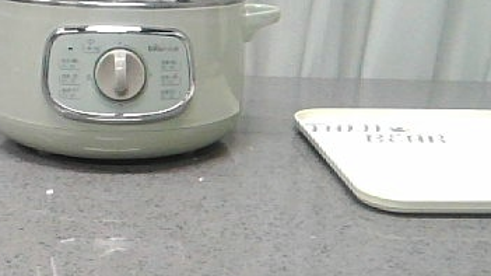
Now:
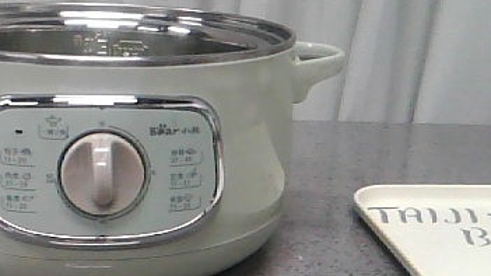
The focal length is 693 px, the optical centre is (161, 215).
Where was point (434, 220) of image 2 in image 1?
[349, 130]
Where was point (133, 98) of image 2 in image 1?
[138, 28]
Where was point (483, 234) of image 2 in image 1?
[379, 137]
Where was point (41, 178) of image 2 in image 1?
[83, 77]
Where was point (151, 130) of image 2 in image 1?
[149, 48]
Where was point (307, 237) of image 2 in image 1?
[259, 139]
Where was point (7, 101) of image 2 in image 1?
[62, 30]
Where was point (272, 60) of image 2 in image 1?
[227, 9]
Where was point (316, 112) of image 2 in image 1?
[283, 71]
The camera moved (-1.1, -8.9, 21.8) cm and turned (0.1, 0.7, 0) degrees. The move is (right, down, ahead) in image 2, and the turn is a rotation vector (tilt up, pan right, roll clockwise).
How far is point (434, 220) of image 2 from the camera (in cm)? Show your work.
In image 1: (349, 130)
Lens distortion: small
Corrected for the turn = (349, 130) rotated by (-0.1, -0.7, 0) degrees = (340, 131)
Parallax in x = 340 − 434 = -94 px
Pixels from centre = 340 − 161 = 179 px
Depth = (focal length × move right − pixels from centre × move ahead) ÷ parallax = (693 × (-1.1) − 179 × 21.8) ÷ (-94) = (-762.3 − 3902.2) ÷ (-94) = -4664.5 ÷ (-94) = 49.6 cm
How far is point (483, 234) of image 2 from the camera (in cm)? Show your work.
In image 1: (379, 137)
Lens distortion: small
Corrected for the turn = (379, 137) rotated by (-0.1, -0.7, 0) degrees = (370, 139)
Parallax in x = 370 − 483 = -113 px
Pixels from centre = 370 − 161 = 209 px
Depth = (focal length × move right − pixels from centre × move ahead) ÷ parallax = (693 × (-1.1) − 209 × 21.8) ÷ (-113) = (-762.3 − 4556.2) ÷ (-113) = -5318.5 ÷ (-113) = 47.1 cm
